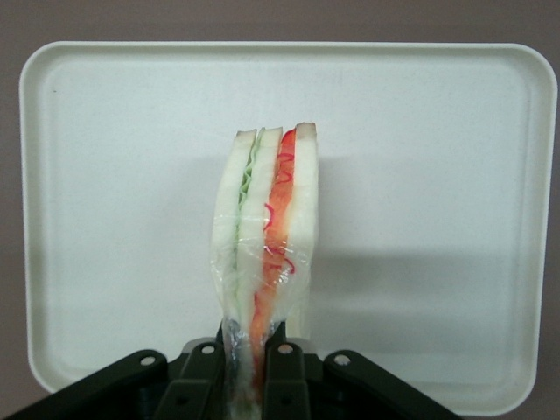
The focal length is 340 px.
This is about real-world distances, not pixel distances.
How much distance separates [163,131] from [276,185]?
14.3 centimetres

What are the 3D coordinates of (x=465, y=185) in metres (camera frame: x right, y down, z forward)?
(0.131, -0.021, 0.242)

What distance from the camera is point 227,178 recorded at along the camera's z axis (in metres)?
0.156

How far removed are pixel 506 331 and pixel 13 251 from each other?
38.1cm

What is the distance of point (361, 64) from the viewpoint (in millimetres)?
241

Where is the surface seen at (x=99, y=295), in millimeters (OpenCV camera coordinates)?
(-143, 63, 263)

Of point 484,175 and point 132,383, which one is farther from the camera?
point 484,175

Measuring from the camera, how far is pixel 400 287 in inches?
9.85

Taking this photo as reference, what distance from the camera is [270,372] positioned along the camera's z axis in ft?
0.337

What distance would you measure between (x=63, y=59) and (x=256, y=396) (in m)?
0.272

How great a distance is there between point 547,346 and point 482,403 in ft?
0.206

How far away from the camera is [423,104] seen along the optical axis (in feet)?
0.789

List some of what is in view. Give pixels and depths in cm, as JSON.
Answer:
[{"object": "triangular white-bread sandwich", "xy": [267, 237], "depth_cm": 13.6}]

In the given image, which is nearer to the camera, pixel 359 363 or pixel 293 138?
pixel 359 363

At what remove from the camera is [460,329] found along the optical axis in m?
0.250

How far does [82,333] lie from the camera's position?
26.5 cm

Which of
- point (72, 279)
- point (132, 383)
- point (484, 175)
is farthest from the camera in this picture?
point (72, 279)

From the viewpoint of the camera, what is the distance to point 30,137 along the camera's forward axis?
0.834 feet
